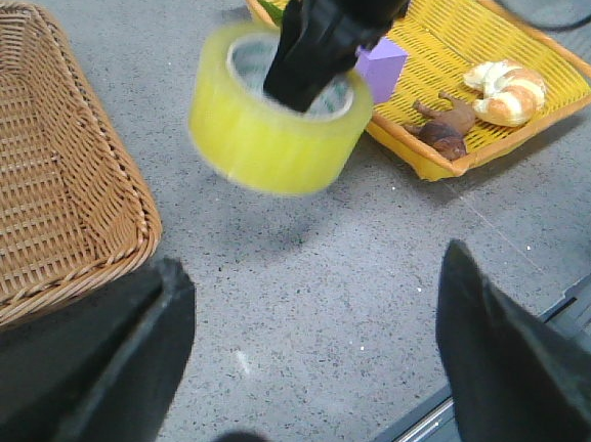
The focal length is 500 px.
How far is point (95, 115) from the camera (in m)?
0.386
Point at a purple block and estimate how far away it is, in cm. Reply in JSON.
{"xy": [381, 64], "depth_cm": 50.4}
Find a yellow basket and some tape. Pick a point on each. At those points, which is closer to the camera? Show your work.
Yellow basket: pixel (454, 29), depth ≈ 66.6 cm
Tape: pixel (269, 147), depth ≈ 27.9 cm
Comparison: 27.9 < 66.6
Closer to the camera: tape
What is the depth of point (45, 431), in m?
0.062
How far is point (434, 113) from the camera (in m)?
0.500
